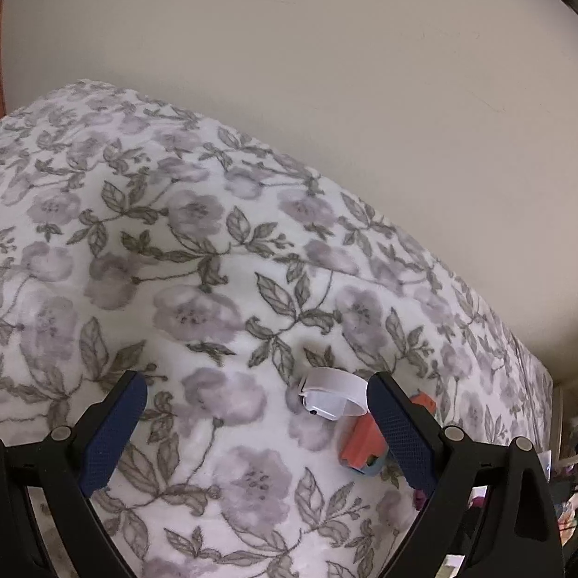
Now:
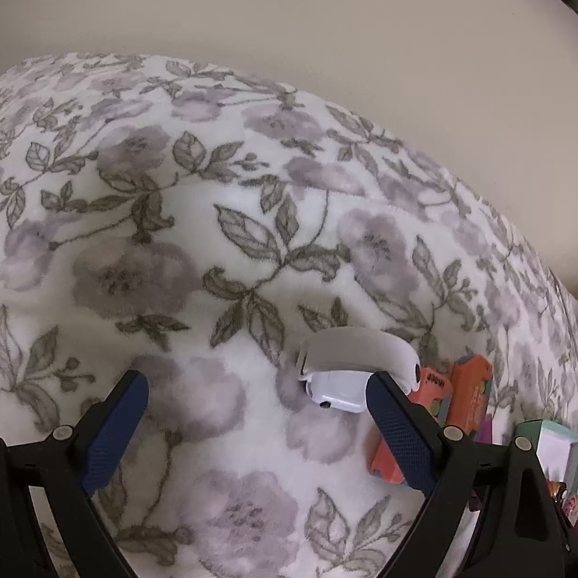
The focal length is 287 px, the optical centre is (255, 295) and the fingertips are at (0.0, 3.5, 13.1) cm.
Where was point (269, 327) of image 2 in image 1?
[284, 359]
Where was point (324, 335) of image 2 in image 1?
[317, 369]
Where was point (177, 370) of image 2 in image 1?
[226, 379]
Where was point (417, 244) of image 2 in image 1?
[390, 313]
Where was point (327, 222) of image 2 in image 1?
[329, 293]
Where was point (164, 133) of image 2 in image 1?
[219, 205]
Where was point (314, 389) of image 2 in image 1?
[307, 402]
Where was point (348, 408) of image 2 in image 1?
[327, 416]
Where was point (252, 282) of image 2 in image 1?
[276, 329]
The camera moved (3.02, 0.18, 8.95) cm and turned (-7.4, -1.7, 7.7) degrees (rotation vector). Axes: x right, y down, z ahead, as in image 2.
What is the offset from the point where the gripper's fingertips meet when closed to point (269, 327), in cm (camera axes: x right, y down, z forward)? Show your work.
In image 1: (284, 359)
Lens distortion: small
With the camera's turn undone = (284, 359) rotated by (7.4, 1.7, -7.7) degrees = (298, 316)
Parallax in x = 298 - 269 = 29 px
Pixels from centre = 298 - 255 = 43 px
Depth = (focal length * move right - pixels from centre * move ahead) / parallax = (287 * 3.02 - 43 * 8.95) / 29 = (866.74 - 384.85) / 29 = 481.89 / 29 = 16.6 cm
Right of the camera = (x - centre x) * depth / focal length = (269 - 255) * 16.6 / 287 = 0.8 cm
Down from the camera = (y - centre y) * depth / focal length = (327 - 295) * 16.6 / 287 = 1.9 cm
From the fingertips = (right, down, depth) - fingertips = (0.8, 1.9, 16.6) - (0.0, 3.5, 13.1) = (0.8, -1.6, 3.5) cm
Between the fingers? no
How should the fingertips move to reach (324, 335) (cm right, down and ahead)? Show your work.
In image 1: (317, 369)
Lens distortion: too large to triangulate
Estimated depth: about 13.0 cm
Right of the camera = (x - centre x) * depth / focal length = (324 - 255) * 13.0 / 287 = 3.1 cm
Down from the camera = (y - centre y) * depth / focal length = (335 - 295) * 13.0 / 287 = 1.8 cm
From the fingertips = (right, down, depth) - fingertips = (3.1, 1.8, 13.0) - (0.0, 3.5, 13.1) = (3.1, -1.7, -0.1) cm
Between the fingers? maybe
